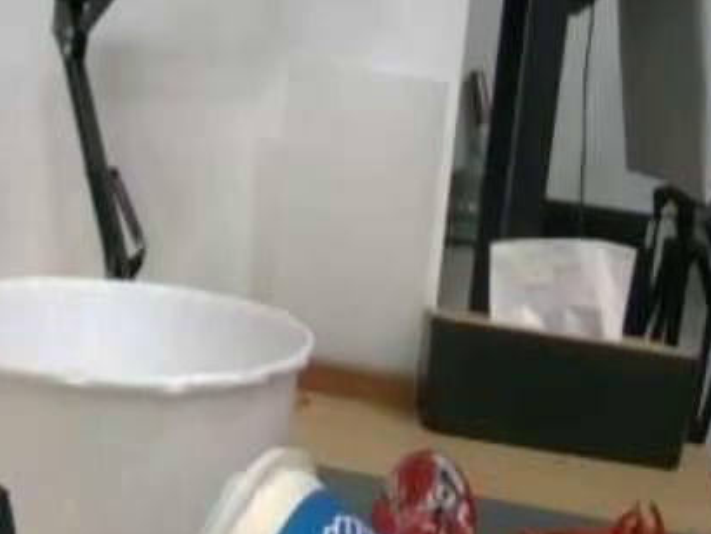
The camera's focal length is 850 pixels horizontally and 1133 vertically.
Q: depth of the spot at pixel (644, 113)
A: That's 160 centimetres.
Q: I want to know how far the spot at pixel (266, 503) is from the spot at pixel (642, 414).
A: Approximately 53 centimetres.
Q: How far are the spot at pixel (59, 527) and the spot at pixel (644, 113) from each other?
A: Looks like 141 centimetres.
